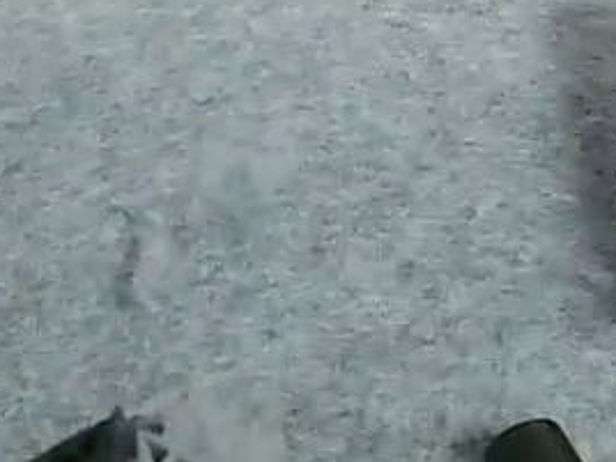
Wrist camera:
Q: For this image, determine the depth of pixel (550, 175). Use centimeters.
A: Around 31.6cm.
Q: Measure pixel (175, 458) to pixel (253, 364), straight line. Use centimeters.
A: Around 15.2cm.
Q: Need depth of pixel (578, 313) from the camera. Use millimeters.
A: Around 273mm.
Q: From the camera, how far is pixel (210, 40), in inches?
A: Around 15.5in.
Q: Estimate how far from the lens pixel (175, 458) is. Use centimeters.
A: Around 11.6cm.
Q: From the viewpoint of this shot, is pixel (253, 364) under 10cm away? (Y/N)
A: N.
